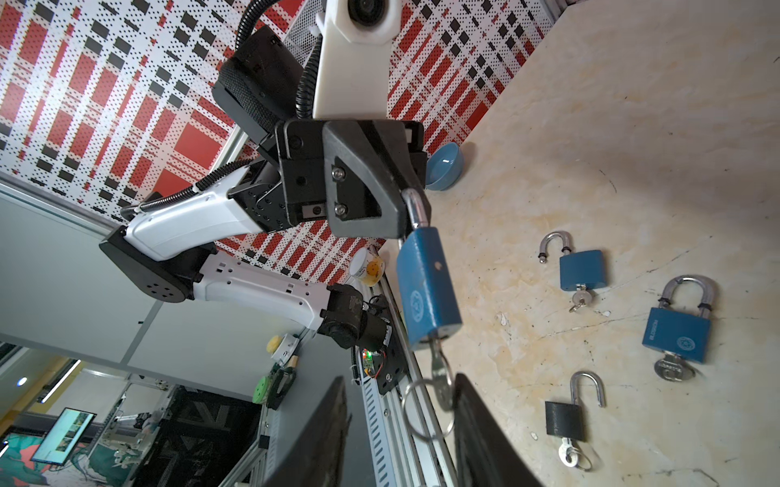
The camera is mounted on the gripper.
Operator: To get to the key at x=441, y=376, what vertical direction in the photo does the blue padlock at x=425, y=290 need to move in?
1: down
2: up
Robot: 1
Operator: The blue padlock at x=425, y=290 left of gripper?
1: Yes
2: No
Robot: 2
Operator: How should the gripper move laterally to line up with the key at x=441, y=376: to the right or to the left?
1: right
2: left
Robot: 1
